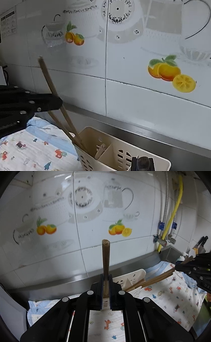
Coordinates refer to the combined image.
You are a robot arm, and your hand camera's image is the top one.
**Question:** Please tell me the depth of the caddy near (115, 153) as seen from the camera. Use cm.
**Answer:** About 31.4 centimetres.

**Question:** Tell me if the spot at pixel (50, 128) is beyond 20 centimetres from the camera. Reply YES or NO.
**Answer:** YES.

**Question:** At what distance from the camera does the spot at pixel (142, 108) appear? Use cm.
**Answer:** About 34.4 centimetres.

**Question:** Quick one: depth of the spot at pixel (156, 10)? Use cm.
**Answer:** About 25.1 centimetres.

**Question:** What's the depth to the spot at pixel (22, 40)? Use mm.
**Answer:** About 500 millimetres.

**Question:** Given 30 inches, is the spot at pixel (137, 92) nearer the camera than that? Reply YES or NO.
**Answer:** YES.

